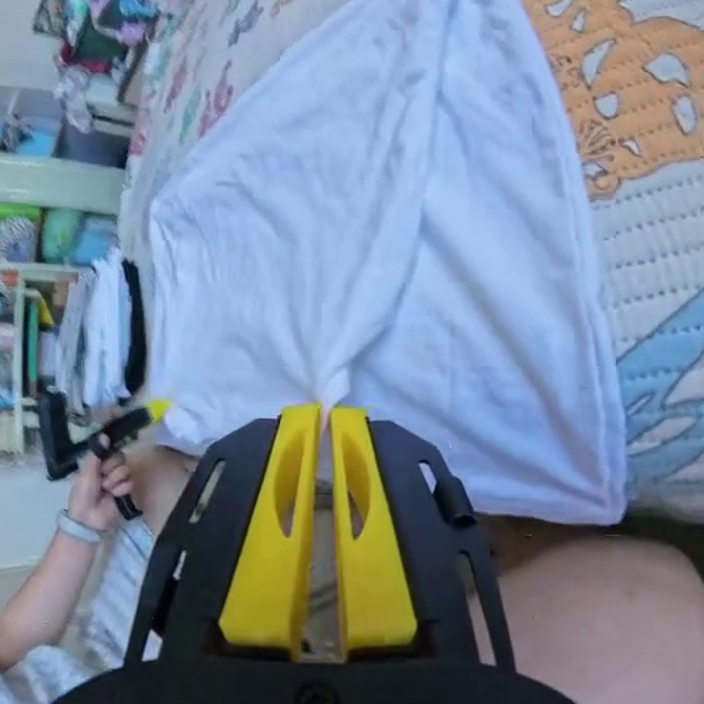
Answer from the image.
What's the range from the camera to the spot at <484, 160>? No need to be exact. Approx. 14 cm.
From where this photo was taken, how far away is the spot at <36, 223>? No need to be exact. Approx. 164 cm.
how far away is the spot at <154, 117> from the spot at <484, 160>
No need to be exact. Approx. 81 cm.
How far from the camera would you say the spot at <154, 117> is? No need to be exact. Approx. 65 cm.
